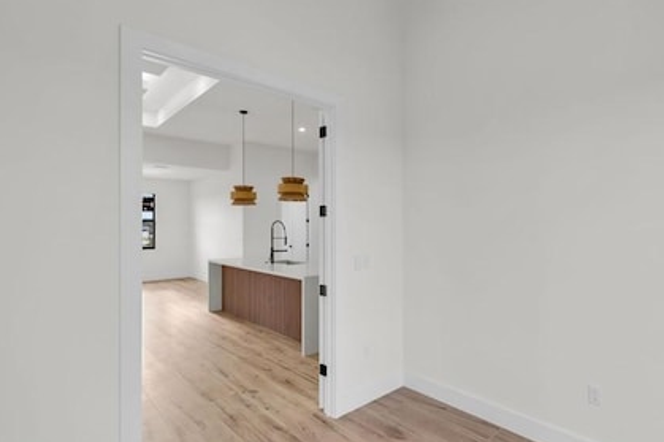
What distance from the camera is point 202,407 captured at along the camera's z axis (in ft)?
10.2

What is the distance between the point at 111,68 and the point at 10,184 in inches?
26.0

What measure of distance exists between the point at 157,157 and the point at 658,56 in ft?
25.2

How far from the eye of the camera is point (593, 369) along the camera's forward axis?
197 centimetres

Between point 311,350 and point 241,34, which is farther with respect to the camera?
point 311,350

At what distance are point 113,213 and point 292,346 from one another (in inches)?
124

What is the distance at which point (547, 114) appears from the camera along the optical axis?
2.21 meters

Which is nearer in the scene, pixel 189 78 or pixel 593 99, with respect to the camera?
pixel 593 99

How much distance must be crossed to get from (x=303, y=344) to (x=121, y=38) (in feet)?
10.7

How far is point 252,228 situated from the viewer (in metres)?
7.98

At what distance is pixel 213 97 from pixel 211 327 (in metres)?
3.14

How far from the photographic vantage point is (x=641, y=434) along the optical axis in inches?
68.8

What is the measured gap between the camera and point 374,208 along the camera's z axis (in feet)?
10.1

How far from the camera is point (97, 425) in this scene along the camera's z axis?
195 cm

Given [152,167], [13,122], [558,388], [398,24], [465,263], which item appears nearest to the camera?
[13,122]

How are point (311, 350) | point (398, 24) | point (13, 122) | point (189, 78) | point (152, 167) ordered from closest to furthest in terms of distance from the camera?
point (13, 122) < point (398, 24) < point (311, 350) < point (189, 78) < point (152, 167)

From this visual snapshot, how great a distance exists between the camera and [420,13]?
3134mm

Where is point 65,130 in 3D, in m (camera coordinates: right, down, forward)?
(-1.12, -0.39, 1.89)

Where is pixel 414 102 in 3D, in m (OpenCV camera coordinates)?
(0.76, -1.03, 3.17)

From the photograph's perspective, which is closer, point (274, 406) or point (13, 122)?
point (13, 122)

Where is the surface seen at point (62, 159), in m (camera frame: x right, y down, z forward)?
(-1.13, -0.27, 1.88)

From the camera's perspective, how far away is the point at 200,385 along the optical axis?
3.55m

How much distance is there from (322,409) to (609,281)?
2.25 m
